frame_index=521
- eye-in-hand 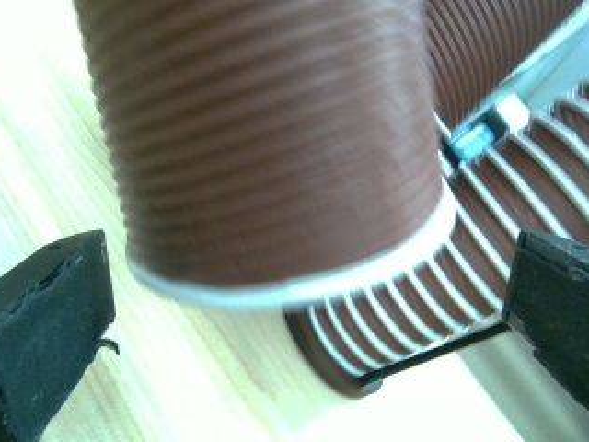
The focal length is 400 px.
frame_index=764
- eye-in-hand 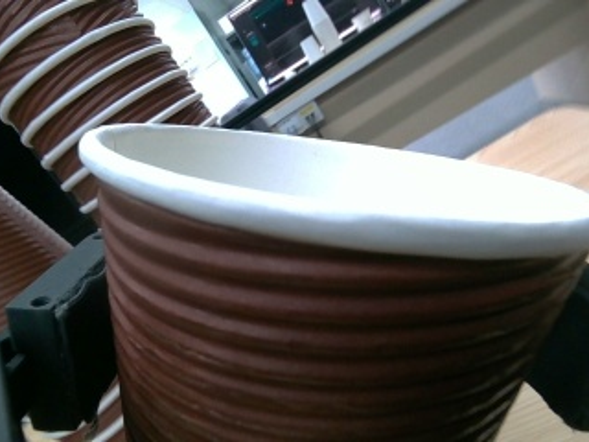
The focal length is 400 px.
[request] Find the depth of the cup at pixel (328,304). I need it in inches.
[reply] 1.8 inches.
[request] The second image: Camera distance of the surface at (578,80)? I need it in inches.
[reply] 67.8 inches.
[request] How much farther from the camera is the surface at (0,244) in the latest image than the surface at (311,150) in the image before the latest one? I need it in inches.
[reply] 4.7 inches.
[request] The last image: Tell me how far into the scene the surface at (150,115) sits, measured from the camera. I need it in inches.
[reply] 7.0 inches.
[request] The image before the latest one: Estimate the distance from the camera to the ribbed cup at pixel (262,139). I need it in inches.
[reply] 2.7 inches.
